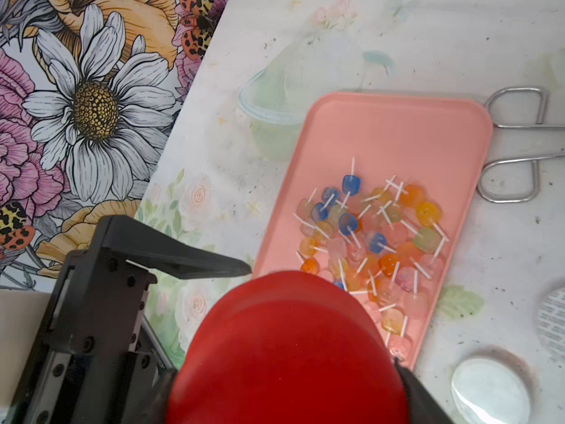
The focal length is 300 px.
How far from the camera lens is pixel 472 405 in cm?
25.0

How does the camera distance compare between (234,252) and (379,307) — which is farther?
(234,252)

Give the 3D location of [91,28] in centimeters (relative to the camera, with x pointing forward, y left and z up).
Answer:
(52.8, 33.1, 29.7)

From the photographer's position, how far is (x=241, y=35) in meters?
0.574

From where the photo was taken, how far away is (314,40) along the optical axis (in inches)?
17.99

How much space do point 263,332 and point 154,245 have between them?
0.118 metres

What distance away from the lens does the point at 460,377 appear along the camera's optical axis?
0.258m

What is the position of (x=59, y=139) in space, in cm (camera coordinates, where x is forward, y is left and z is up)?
(55.9, 40.5, 12.5)

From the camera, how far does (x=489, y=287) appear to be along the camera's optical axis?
26.7cm

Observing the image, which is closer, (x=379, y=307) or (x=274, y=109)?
(x=379, y=307)

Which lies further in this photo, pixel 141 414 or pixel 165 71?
pixel 165 71

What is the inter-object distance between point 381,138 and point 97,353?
32.3 cm

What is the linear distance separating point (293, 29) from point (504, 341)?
0.479 m

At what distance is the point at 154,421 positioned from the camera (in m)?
0.071

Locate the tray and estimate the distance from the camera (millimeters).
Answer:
(393, 129), 347 millimeters

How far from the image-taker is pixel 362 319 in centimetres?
8.6

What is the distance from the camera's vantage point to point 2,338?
5.36 inches

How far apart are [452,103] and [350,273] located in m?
0.198
